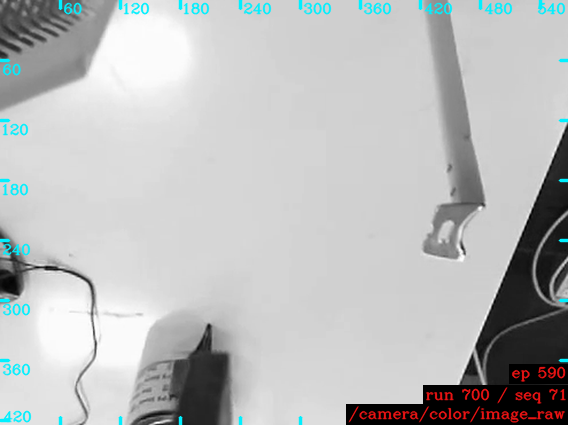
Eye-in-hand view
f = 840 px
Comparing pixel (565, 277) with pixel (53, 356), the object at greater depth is pixel (565, 277).
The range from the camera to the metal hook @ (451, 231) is 243mm.
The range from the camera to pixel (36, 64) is 528mm.
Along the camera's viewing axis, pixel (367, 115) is 547mm out.
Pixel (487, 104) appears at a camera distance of 535mm.
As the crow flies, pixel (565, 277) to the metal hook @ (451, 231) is 1935mm.
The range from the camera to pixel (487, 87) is 528mm.
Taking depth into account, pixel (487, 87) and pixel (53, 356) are 434mm apart.
